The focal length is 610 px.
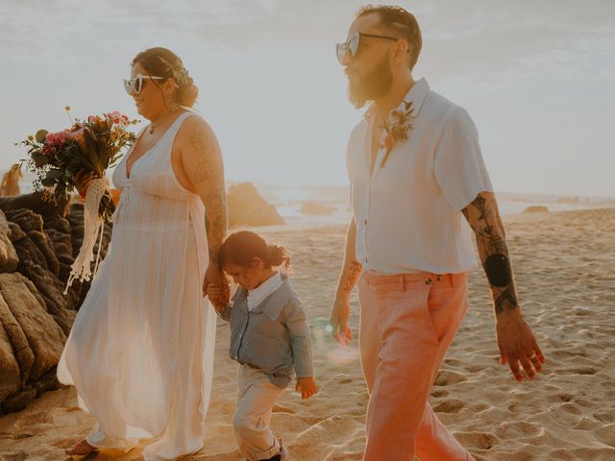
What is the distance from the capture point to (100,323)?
3654 millimetres

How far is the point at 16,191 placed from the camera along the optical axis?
1647cm

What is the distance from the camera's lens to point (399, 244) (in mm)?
2416

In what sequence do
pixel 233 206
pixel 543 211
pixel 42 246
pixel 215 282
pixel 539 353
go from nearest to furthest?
pixel 539 353 → pixel 215 282 → pixel 42 246 → pixel 233 206 → pixel 543 211

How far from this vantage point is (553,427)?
4.30 m

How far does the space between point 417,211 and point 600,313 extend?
6339 mm

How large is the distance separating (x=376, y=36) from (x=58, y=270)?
4529 mm

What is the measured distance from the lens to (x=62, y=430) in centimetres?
432

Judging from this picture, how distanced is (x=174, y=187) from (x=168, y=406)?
4.25 ft

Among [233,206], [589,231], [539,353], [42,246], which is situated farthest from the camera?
[233,206]

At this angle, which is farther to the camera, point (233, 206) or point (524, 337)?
point (233, 206)

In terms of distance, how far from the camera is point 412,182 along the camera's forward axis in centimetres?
237

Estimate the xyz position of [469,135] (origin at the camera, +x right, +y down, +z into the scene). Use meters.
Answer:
(0.60, -0.35, 2.26)

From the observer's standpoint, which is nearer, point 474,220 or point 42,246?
point 474,220

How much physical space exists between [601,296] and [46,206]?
7440 millimetres

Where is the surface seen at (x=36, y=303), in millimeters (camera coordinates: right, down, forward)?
(-2359, 641, 5281)

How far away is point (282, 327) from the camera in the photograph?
10.9 feet

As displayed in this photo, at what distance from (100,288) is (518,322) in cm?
253

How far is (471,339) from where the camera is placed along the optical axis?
6762 mm

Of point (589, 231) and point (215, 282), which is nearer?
point (215, 282)

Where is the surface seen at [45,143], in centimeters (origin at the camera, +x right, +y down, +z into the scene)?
(-172, -57, 398)

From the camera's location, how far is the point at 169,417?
3.60 m

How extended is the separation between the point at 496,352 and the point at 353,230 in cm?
379
